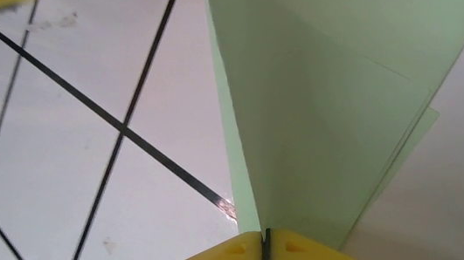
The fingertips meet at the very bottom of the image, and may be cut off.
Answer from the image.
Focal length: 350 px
Question: Left or right: which way must the jaws travel to line up with the paper located at (347, 68)?
Answer: Easy: right.

Question: How far forward, along the gripper's axis, is the paper located at (347, 68) from the tips of the jaws?
Answer: 3.3 cm from the fingertips.

Question: How far up or down in the gripper frame must the TCP shift to be aligned with the paper located at (347, 68)?
Answer: You need 4.1 cm up.

